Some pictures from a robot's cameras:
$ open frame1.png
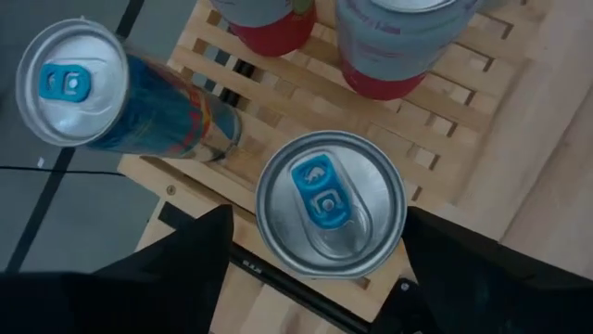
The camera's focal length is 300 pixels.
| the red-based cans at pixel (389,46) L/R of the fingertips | Right |
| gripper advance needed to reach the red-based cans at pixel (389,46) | 4.8cm |
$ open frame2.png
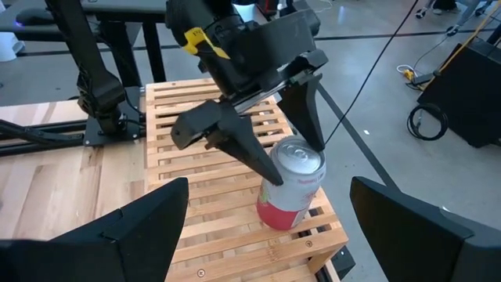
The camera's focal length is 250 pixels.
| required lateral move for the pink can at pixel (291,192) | Right |
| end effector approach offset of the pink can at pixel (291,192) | 14.2cm |
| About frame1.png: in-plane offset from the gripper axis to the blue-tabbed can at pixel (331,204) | Right 0.1cm, up 1.0cm |
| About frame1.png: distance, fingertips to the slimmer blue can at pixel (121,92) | 9.5cm |
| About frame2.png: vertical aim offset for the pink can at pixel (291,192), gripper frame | Down 9.1cm |
